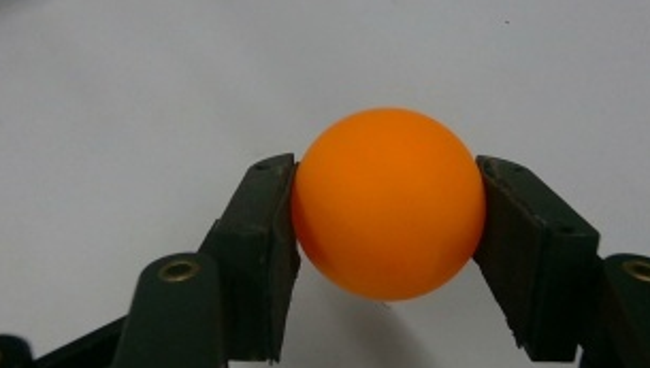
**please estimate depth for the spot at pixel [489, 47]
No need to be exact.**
Looks like 19 cm.

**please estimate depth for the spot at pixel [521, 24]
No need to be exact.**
Looks like 19 cm.

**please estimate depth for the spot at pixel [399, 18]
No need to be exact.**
Looks like 19 cm.

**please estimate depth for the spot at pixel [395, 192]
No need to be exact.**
Looks like 7 cm.

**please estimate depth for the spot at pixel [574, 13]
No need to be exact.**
Looks like 20 cm.

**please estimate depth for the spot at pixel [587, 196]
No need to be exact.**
Looks like 16 cm.

